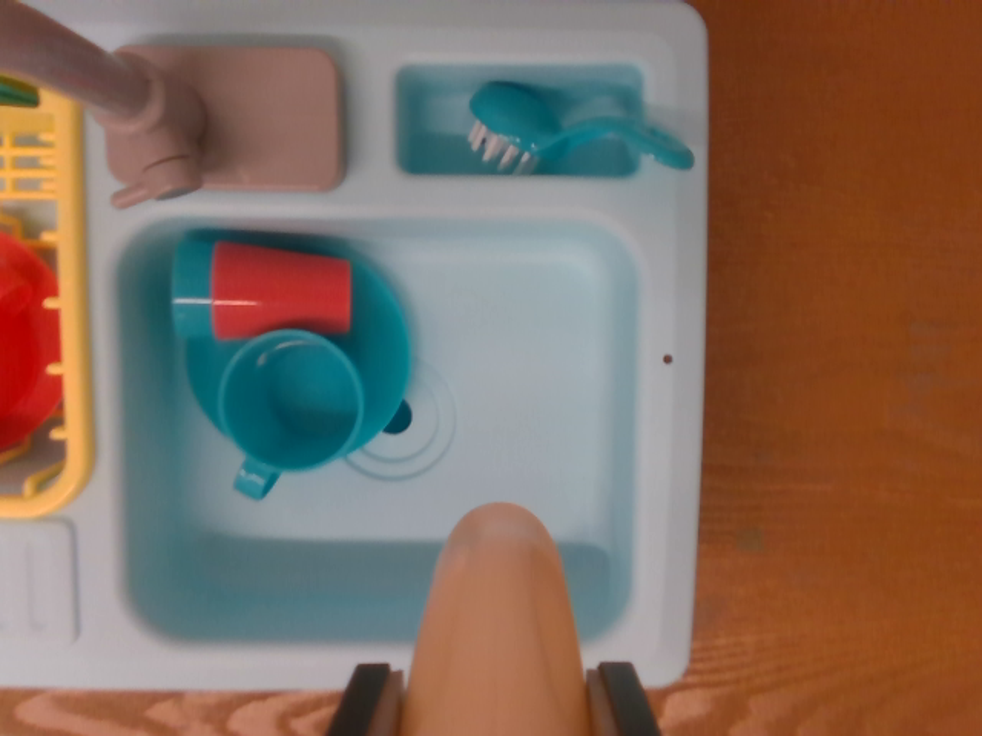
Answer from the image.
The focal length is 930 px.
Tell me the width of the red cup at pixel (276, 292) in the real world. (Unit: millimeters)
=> 32 millimeters
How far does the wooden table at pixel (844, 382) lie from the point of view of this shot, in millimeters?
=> 458 millimeters
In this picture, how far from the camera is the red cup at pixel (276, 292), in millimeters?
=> 378 millimeters
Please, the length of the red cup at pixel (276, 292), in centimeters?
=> 5.5 centimeters
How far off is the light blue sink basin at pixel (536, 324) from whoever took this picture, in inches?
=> 16.5 inches
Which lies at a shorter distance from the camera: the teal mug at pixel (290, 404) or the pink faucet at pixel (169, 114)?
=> The pink faucet
